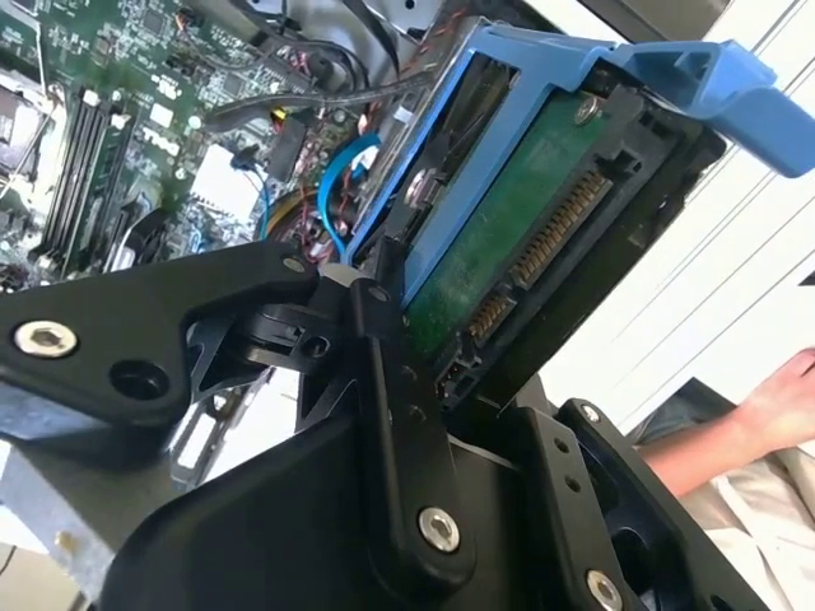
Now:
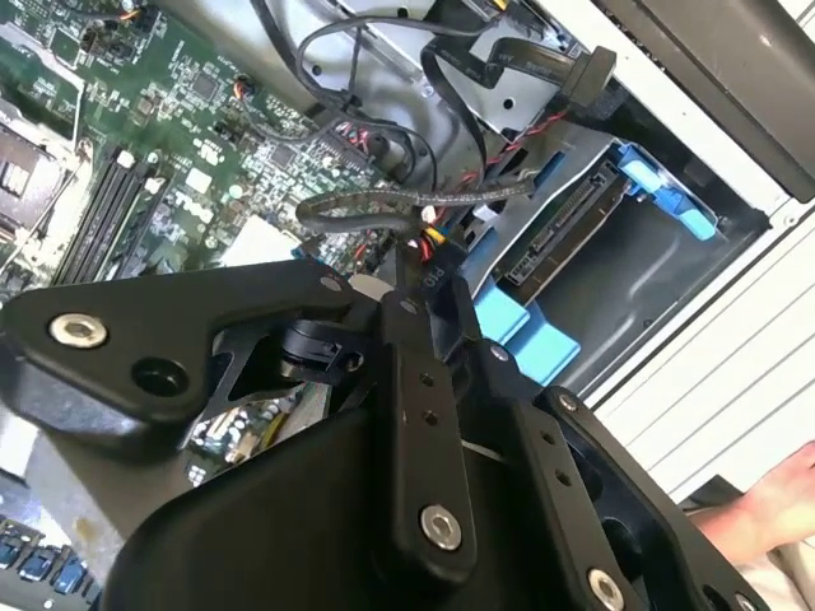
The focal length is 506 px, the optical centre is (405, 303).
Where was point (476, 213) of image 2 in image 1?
[396, 115]
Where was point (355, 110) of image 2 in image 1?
[295, 33]
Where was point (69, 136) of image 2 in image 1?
[39, 81]
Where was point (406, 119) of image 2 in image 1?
[346, 40]
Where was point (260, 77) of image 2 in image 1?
[202, 7]
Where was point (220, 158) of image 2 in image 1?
[178, 92]
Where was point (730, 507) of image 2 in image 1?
[723, 419]
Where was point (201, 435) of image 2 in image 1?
hidden
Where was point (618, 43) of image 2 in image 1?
out of view
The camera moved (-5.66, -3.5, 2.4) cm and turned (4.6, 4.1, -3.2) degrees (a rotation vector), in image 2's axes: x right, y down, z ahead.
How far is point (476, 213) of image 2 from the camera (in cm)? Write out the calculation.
Match in image 1: (396, 115)
Lens distortion: small
Corrected for the turn = (396, 115) rotated by (-4.6, -4.1, 3.2) degrees = (370, 158)
Parallax in x = 370 - 476 = -106 px
Pixels from centre = 370 - 405 = -35 px
Depth = (focal length × move right - pixels from centre × move ahead) / parallax = (506 × (-5.66) - (-35) × 2.4) / (-106) = (-2863.96 - (-84)) / (-106) = -2779.96 / (-106) = 26.2 cm
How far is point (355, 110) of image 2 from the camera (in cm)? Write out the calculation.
Match in image 1: (295, 33)
Lens distortion: small
Corrected for the turn = (295, 33) rotated by (-4.6, -4.1, 3.2) degrees = (275, 73)
Parallax in x = 275 - 355 = -80 px
Pixels from centre = 275 - 405 = -130 px
Depth = (focal length × move right - pixels from centre × move ahead) / parallax = (506 × (-5.66) - (-130) × 2.4) / (-80) = (-2863.96 - (-312)) / (-80) = -2551.96 / (-80) = 31.9 cm
